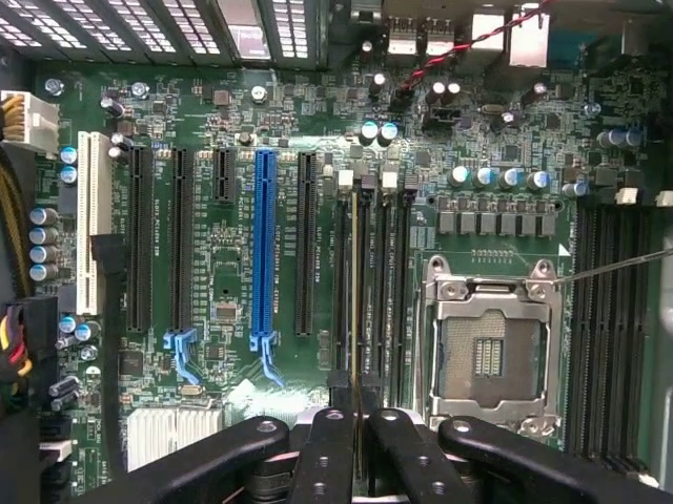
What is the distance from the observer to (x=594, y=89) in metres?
0.212

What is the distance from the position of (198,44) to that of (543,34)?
0.502ft

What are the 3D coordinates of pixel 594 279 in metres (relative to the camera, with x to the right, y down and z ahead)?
(0.136, 0.012, 0.214)

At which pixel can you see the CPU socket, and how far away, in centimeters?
(493,352), 21.3 centimeters

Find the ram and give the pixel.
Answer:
(355, 314)

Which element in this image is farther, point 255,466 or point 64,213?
point 64,213

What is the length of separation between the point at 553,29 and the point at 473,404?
18.5 cm

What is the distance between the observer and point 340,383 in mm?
140

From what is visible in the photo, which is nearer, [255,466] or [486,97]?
[255,466]

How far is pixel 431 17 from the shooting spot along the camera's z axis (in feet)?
0.613

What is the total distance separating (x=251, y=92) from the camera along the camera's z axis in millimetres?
204

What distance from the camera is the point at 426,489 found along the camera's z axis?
7.4 centimetres

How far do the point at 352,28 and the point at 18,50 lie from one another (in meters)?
0.157

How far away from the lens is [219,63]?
0.202m

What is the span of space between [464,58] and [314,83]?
0.238 feet

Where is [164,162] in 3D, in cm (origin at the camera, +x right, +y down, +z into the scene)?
(-8.5, -4.8, 20.6)

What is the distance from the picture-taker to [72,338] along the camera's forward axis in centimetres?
20.0

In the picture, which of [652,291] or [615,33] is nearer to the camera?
[615,33]

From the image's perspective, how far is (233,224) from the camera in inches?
8.20
